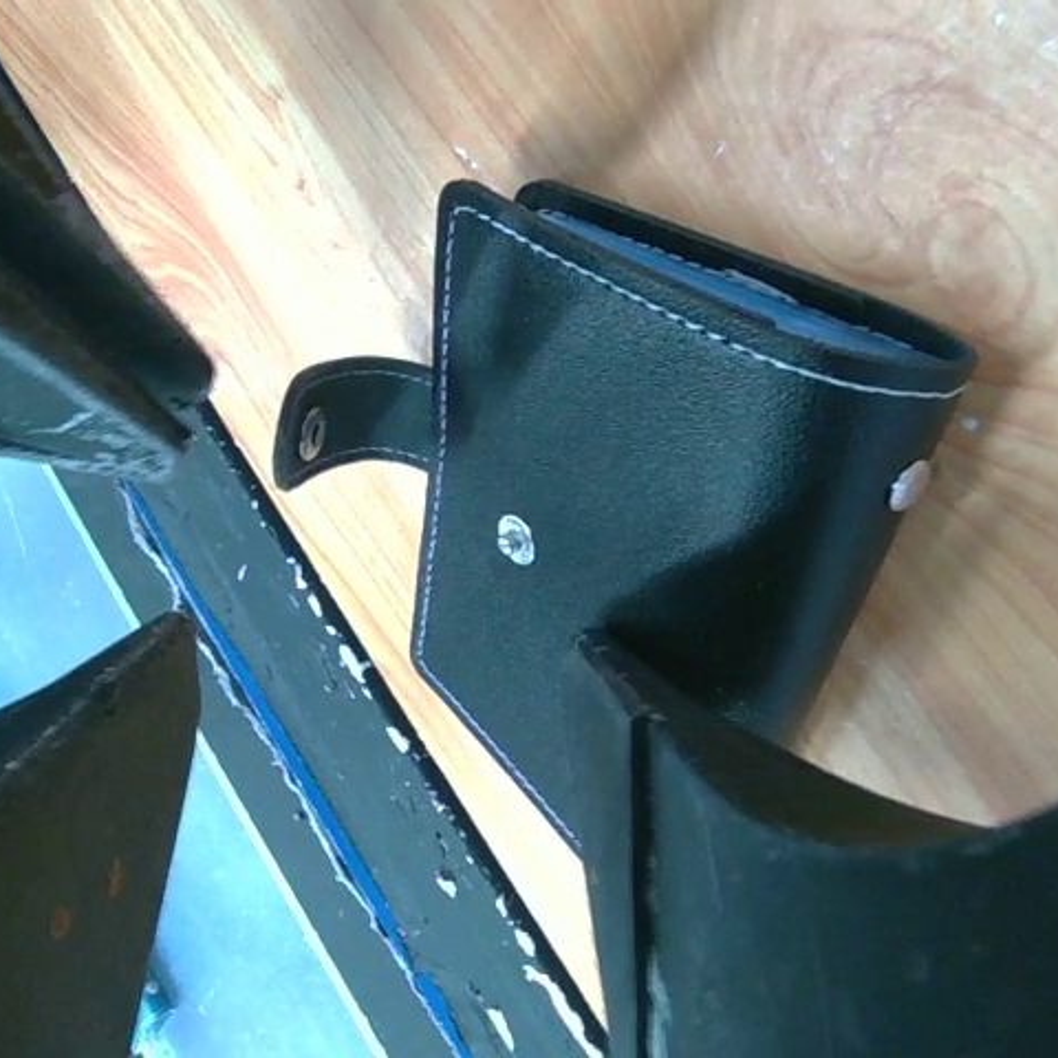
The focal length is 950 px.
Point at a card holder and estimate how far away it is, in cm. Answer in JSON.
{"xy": [668, 419], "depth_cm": 11.9}
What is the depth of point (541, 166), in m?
0.148
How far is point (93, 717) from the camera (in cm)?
10.0
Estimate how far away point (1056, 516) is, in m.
0.109
